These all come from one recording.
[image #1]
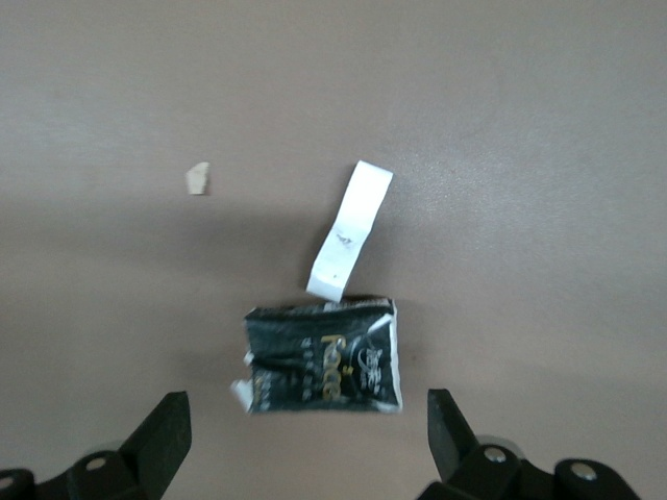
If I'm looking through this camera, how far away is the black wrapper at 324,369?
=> 0.20 meters.
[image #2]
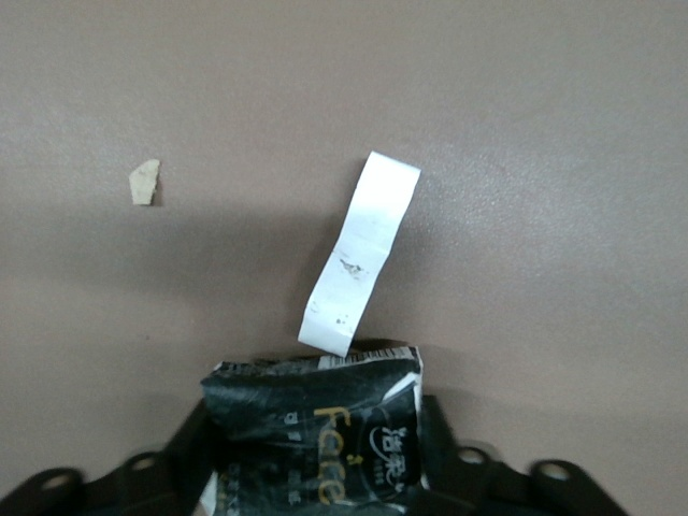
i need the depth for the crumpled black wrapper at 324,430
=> 0.13 meters.
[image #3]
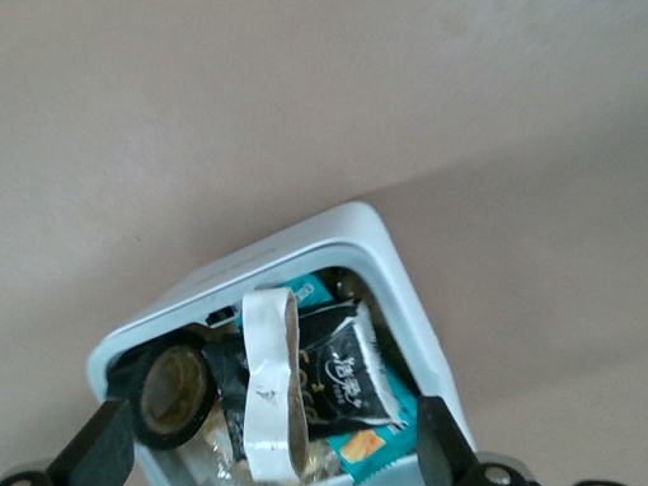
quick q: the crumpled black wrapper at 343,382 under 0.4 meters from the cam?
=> Yep.
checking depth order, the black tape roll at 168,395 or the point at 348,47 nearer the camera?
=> The black tape roll at 168,395.
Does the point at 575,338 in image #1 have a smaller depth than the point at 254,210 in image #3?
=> Yep.
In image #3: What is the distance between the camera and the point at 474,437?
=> 0.35 meters.
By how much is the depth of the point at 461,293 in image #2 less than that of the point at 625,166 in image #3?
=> 0.13 meters.
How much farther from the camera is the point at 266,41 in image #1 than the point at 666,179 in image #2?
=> 0.06 meters.
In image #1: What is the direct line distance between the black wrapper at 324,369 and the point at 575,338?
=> 0.14 meters.
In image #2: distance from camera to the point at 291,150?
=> 0.16 meters.
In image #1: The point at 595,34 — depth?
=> 0.20 meters.
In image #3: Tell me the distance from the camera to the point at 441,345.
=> 0.33 meters.
